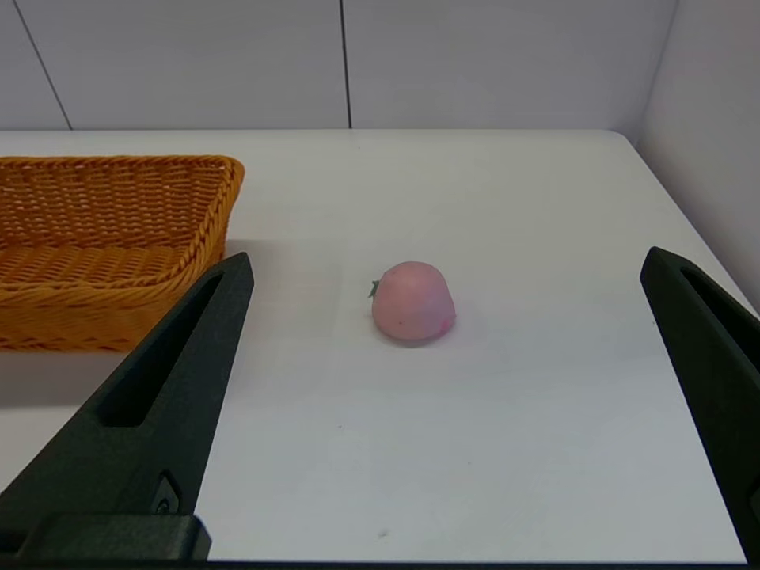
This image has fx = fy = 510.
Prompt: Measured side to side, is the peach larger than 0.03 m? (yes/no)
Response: Yes

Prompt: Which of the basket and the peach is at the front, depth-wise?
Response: The peach

